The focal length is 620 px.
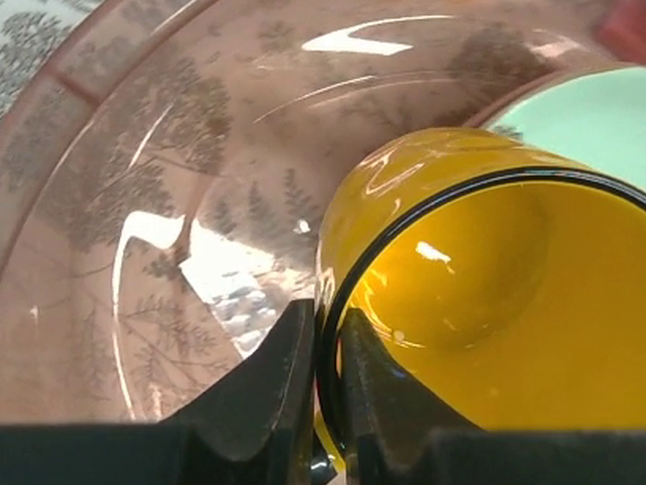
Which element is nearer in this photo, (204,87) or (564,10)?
(204,87)

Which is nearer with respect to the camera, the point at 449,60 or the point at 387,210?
the point at 387,210

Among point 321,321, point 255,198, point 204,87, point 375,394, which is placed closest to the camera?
point 375,394

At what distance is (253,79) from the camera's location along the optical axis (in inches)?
11.67

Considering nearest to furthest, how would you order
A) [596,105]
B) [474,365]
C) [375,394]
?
1. [375,394]
2. [474,365]
3. [596,105]

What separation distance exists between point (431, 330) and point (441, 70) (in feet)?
0.550

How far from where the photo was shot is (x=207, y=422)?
80 millimetres

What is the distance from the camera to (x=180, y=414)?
83mm

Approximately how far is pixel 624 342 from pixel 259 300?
0.685ft

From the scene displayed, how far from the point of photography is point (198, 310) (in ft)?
1.064

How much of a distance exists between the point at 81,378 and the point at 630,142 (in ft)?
0.958

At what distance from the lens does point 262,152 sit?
0.308m

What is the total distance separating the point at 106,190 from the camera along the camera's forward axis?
0.293 metres

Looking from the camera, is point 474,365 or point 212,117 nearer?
point 474,365

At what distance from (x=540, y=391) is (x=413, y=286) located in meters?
0.053

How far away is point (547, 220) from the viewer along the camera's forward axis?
179mm

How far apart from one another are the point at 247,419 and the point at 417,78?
268mm

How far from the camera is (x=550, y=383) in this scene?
0.171 meters

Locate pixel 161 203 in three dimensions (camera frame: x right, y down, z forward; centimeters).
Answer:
(-7.8, -1.9, 30.3)

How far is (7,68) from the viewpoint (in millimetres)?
267

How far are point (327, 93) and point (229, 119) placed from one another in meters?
0.050

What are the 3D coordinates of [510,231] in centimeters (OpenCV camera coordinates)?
(5.8, -0.3, 19.0)

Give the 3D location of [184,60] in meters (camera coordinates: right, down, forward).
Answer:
(-0.064, -0.083, 0.285)
